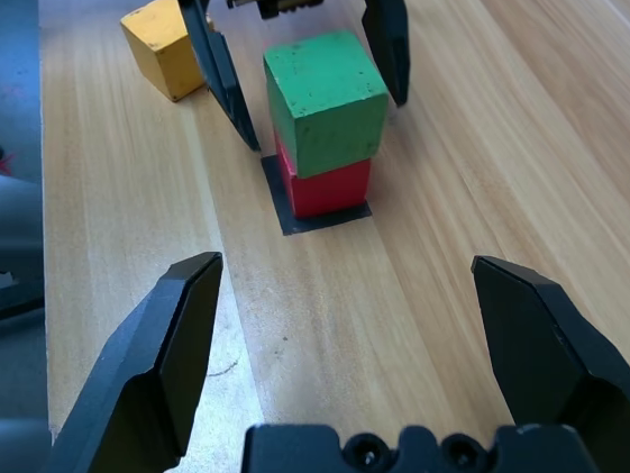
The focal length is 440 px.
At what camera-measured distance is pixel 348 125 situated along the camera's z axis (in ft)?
0.589

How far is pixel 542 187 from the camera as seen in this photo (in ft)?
0.805

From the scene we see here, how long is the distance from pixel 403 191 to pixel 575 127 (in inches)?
4.57

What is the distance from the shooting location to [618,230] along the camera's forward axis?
0.232 meters

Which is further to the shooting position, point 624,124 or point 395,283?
point 624,124

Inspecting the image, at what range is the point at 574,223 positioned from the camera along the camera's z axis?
23.4cm

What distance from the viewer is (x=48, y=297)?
0.705ft

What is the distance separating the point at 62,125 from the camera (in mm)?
268

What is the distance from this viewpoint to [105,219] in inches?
9.30

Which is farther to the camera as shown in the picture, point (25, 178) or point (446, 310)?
point (25, 178)

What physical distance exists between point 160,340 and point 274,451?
0.119 feet

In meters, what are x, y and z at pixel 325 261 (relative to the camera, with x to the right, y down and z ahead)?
(0.005, 0.013, 0.225)

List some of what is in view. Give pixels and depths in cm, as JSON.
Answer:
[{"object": "red block", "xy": [326, 188], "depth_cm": 21.7}]

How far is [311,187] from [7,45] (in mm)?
1715

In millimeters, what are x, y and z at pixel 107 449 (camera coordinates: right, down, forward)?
(-32, 33, 66)

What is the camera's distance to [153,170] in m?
0.252

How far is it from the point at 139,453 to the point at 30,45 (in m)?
1.776
